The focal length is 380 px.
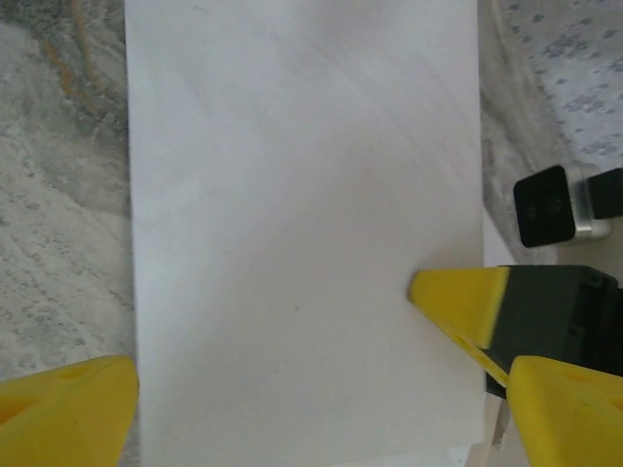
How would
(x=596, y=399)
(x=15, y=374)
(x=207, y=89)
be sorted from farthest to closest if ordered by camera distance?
(x=207, y=89)
(x=15, y=374)
(x=596, y=399)

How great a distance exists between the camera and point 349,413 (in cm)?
17.0

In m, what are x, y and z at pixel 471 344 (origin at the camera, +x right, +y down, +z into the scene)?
(0.063, 0.045, 0.154)

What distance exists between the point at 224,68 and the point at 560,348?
0.183 m

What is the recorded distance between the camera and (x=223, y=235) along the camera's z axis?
16.2 cm

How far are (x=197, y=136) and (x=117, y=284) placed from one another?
0.071m

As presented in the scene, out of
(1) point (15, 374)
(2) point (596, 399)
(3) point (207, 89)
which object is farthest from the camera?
(3) point (207, 89)

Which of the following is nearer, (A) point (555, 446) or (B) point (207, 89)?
(A) point (555, 446)

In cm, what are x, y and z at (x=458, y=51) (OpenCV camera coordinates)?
(7.2, -9.3, 19.2)

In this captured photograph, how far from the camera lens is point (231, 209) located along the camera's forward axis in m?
0.164

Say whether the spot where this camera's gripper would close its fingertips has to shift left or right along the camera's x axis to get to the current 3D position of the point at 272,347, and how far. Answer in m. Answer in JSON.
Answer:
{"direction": "left", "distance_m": 0.020}

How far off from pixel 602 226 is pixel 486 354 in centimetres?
9.7

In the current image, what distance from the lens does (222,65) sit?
0.168m

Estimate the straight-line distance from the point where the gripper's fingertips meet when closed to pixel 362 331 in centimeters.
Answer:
8.1

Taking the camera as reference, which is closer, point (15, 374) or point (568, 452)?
point (568, 452)

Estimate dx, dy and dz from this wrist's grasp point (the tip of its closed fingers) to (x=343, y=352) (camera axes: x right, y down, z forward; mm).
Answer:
(11, 18, 76)

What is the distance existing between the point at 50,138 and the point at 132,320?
0.261ft

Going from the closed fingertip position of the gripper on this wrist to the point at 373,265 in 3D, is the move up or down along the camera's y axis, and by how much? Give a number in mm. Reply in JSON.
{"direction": "up", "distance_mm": 21}

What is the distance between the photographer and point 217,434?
157 millimetres

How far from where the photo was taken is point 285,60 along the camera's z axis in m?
0.173

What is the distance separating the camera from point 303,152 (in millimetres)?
171

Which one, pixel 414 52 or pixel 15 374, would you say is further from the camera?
pixel 414 52

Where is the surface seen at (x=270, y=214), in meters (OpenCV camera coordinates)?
(-0.020, -0.009, 0.167)

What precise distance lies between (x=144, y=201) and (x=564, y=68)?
0.594 m

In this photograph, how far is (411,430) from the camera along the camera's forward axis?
17.4 centimetres

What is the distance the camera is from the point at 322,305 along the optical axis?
0.169 metres

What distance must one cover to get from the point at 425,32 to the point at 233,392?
0.625 feet
